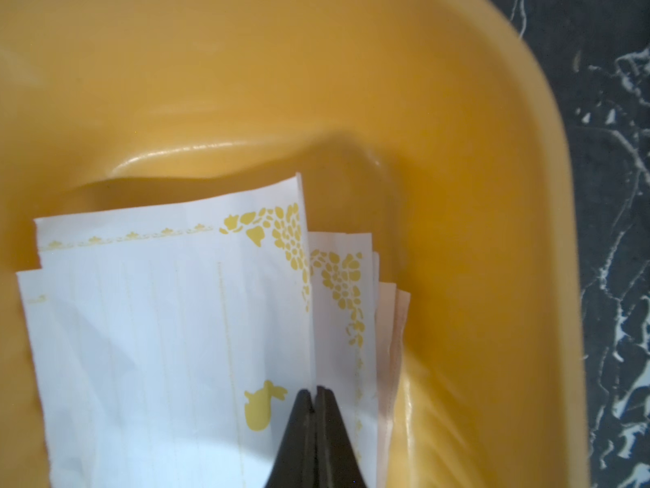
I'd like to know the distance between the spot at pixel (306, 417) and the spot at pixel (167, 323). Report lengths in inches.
approximately 2.4 inches
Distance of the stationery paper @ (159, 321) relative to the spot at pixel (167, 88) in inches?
approximately 2.9 inches
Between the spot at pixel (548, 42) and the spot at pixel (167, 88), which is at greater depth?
the spot at pixel (548, 42)
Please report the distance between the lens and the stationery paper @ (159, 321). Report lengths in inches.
approximately 3.9 inches
